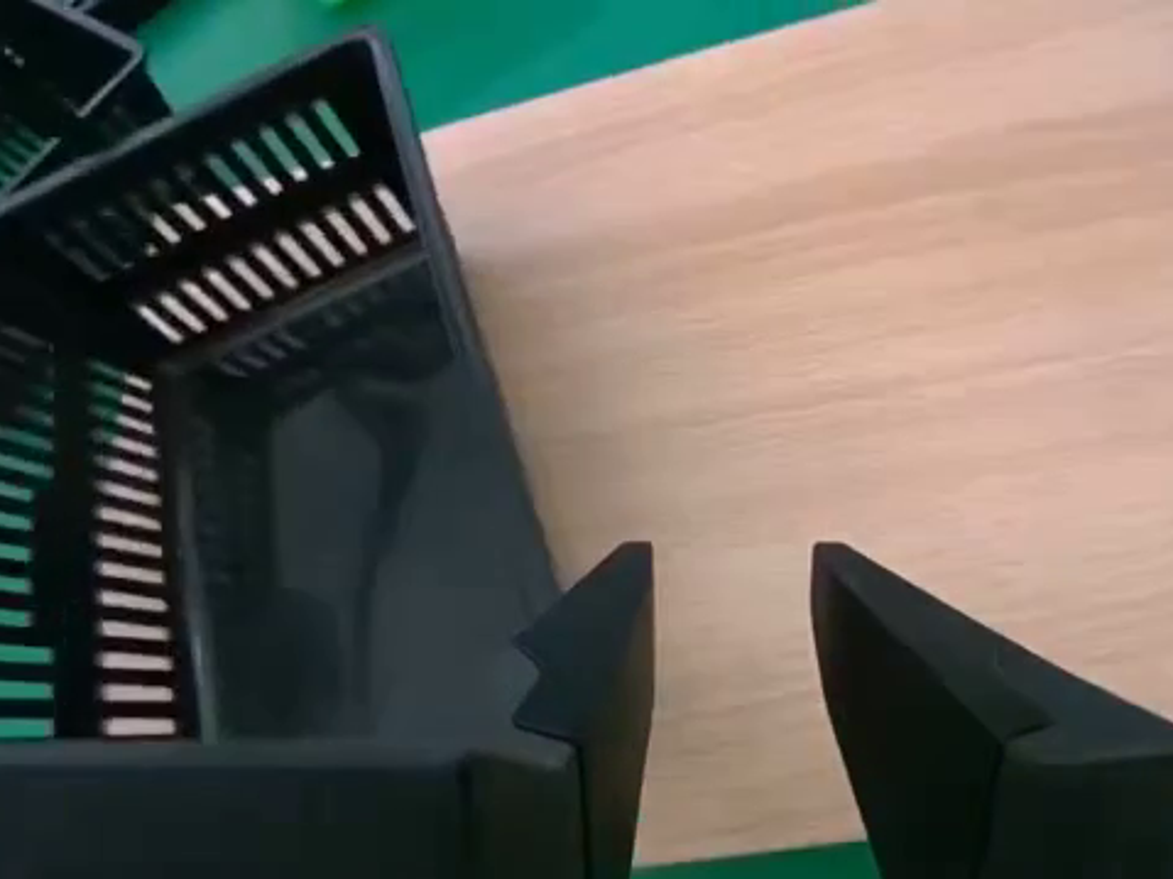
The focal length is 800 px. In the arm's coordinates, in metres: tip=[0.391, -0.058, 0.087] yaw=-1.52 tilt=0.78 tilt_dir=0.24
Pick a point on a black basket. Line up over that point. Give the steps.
Black basket: at (28, 89)
Where the gripper would land: (760, 649)
Error right in the image ≈ -0.186 m
Error up in the image ≈ 0.148 m
Image right, in the arm's axes = (cos(yaw), sin(yaw)) = (cos(-1.52), sin(-1.52)) = (0.051, -0.999)
Image up, in the arm's axes = (-sin(yaw), cos(yaw)) = (0.999, 0.051)
Move = error right × image right + error up × image up = -0.186 × (0.051, -0.999) + 0.148 × (0.999, 0.051) = (0.138, 0.193) m
Goal = tip + move = (0.391, -0.058) + (0.138, 0.193) = (0.529, 0.135) m
Distance to move = √(0.138² + 0.193²) = 0.237 m
Already lined up (within 0.02 m)? 0.237 ≥ 0.02, so no
